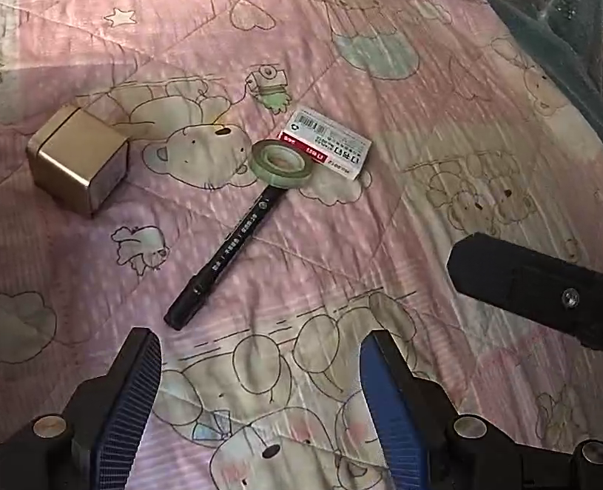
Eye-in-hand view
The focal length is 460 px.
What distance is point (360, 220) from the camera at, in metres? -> Roughly 0.350 m from the viewpoint.
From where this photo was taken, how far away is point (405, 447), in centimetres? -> About 8.6 cm from the camera.
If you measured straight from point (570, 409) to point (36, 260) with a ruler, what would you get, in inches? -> I get 18.1 in.
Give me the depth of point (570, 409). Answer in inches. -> It's about 14.0 in away.
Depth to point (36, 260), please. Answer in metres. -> Estimated at 0.250 m.
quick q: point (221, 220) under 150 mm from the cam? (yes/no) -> no
